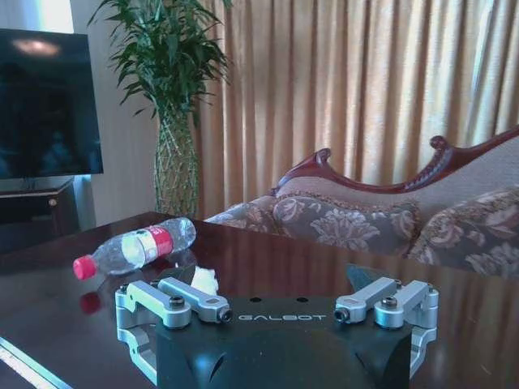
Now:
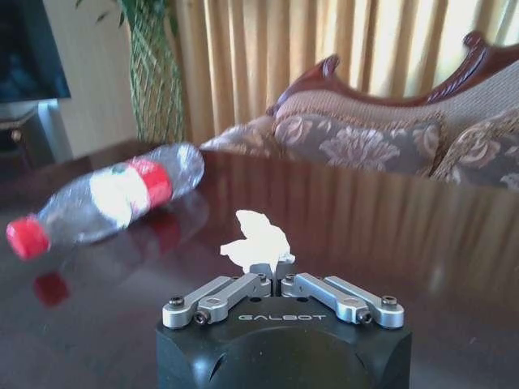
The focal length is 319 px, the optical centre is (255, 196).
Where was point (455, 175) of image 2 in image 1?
[427, 254]
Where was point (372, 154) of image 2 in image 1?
[356, 233]
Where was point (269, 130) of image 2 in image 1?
[268, 208]
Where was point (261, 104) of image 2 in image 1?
[267, 184]
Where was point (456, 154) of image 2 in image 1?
[426, 235]
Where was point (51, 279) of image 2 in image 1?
[92, 296]
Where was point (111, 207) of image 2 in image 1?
[133, 256]
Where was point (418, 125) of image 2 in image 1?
[395, 209]
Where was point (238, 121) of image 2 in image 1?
[245, 199]
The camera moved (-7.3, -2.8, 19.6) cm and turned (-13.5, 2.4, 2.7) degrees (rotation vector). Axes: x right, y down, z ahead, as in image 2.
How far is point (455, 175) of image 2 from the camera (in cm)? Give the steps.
Match in image 1: (427, 254)
Lens distortion: small
With the camera's turn undone = (427, 254) rotated by (13.5, -2.4, -2.7) degrees = (409, 170)
Disparity in x = 409 - 455 = -46 px
Pixels from centre = 409 - 255 = 154 px
Depth = (focal length × move right - pixels from centre × move ahead) / disparity = (319 × (-7.3) - 154 × 19.6) / (-46) = (-2328.7 - 3018.4) / (-46) = -5347.1 / (-46) = 116.2 cm
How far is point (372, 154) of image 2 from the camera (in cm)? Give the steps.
Match in image 1: (356, 233)
Lens distortion: small
With the camera's turn undone = (356, 233) rotated by (13.5, -2.4, -2.7) degrees = (341, 153)
Disparity in x = 341 - 372 = -31 px
Pixels from centre = 341 - 255 = 86 px
Depth = (focal length × move right - pixels from centre × move ahead) / disparity = (319 × (-7.3) - 86 × 19.6) / (-31) = (-2328.7 - 1685.6) / (-31) = -4014.3 / (-31) = 129.5 cm
